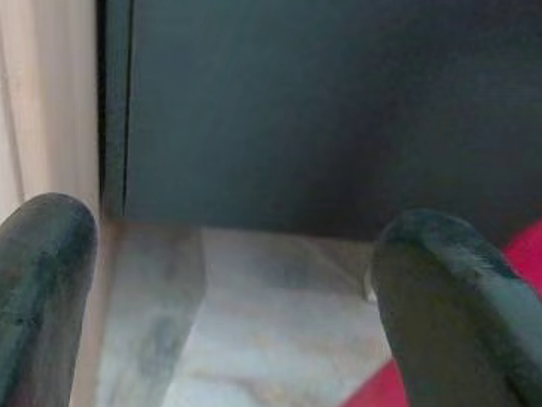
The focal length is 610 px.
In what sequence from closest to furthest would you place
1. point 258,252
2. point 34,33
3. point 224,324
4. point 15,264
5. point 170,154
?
point 15,264, point 34,33, point 170,154, point 224,324, point 258,252

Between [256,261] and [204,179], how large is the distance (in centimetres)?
32.6

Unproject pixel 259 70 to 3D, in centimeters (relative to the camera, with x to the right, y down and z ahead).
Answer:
(-1.0, -10.4, 47.6)

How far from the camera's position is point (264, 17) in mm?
445

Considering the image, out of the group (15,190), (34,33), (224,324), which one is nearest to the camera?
(34,33)

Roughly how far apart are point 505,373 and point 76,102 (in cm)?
35.9

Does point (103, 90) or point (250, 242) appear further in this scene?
point (250, 242)

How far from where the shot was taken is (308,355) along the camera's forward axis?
0.776 metres

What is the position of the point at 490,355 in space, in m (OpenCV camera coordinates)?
(0.024, 0.017, 0.071)

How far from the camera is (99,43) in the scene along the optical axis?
45.2cm

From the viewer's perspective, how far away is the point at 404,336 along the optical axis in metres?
0.097

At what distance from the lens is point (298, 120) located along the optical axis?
0.514m

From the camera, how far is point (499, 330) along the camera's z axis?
71mm

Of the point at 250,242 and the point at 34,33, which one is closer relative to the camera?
the point at 34,33

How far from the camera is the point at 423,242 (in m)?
0.092

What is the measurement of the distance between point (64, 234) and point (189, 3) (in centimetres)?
37.6

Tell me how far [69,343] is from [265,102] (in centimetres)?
42.5

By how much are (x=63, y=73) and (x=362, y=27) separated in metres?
0.231

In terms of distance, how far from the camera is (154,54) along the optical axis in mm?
459

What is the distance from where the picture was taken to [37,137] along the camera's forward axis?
29.7cm

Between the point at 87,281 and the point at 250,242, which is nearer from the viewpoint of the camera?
the point at 87,281

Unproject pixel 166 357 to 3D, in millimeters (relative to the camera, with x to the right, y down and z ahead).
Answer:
(-129, 186, 726)

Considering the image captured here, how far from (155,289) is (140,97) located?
0.368 meters
